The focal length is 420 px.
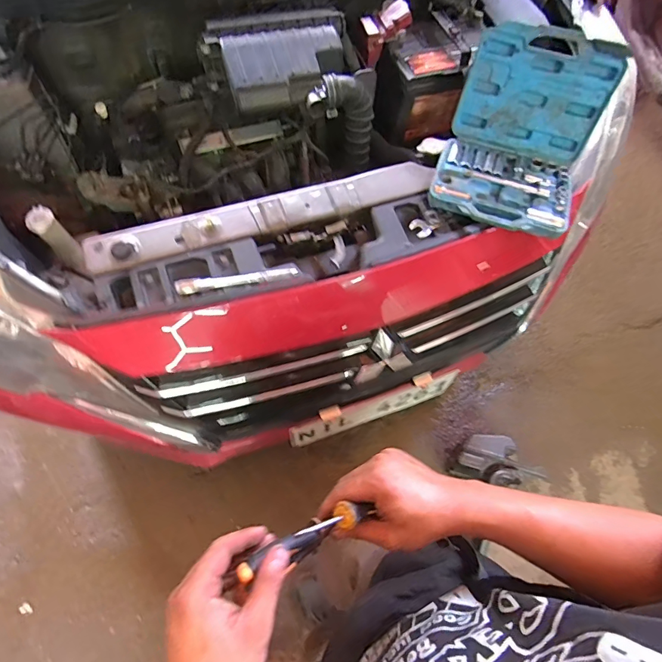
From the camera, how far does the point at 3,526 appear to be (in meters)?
1.197

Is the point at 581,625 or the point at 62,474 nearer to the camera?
the point at 581,625

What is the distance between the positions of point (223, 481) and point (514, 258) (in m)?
1.310

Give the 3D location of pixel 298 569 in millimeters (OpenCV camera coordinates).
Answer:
(-90, 663, 1170)

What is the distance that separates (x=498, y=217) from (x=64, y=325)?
28.13 inches

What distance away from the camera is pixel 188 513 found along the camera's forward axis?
4.084 feet

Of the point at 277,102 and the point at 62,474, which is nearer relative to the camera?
the point at 277,102

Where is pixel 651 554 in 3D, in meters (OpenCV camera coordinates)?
(0.262, 0.183, 0.344)

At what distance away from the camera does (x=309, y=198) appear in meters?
0.754

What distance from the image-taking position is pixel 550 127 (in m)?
0.765

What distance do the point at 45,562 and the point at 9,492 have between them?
228 millimetres

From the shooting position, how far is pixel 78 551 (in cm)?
117.7

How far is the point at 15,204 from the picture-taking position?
88.1 centimetres

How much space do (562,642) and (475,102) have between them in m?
0.806

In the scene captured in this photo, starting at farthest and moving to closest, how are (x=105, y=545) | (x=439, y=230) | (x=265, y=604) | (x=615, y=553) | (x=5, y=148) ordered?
(x=105, y=545), (x=5, y=148), (x=439, y=230), (x=615, y=553), (x=265, y=604)

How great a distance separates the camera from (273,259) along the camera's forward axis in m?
0.776

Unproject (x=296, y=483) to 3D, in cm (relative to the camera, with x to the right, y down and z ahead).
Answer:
(-11.0, 48.2, 132.4)

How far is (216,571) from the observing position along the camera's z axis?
0.322 meters

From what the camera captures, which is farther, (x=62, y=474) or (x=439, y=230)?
(x=62, y=474)

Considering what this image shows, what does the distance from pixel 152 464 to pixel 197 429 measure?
612 millimetres

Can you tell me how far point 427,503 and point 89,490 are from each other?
1204 mm

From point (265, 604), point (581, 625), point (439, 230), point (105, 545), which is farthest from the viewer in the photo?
point (105, 545)

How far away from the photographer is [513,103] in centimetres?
75.9
